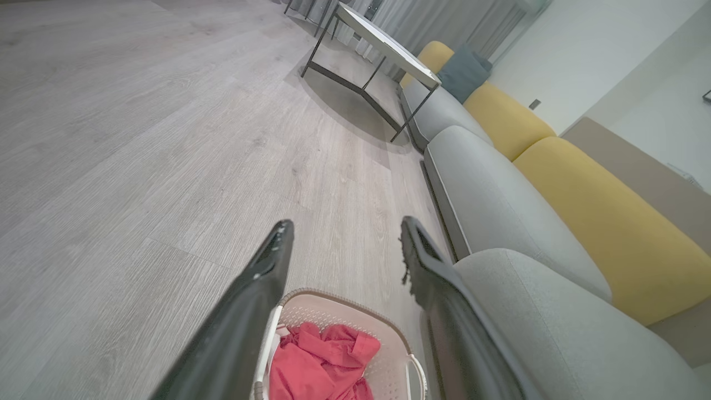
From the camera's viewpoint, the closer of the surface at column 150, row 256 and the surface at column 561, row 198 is the surface at column 150, row 256.
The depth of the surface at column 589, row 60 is 2.20 meters.
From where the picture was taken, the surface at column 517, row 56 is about 3.12 meters away.
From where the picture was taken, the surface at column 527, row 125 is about 1.99 meters away.
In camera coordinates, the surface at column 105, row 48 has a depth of 0.89 meters.
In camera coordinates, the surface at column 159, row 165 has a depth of 0.70 meters.
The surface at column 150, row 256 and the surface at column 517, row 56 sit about 3.90 meters from each other.
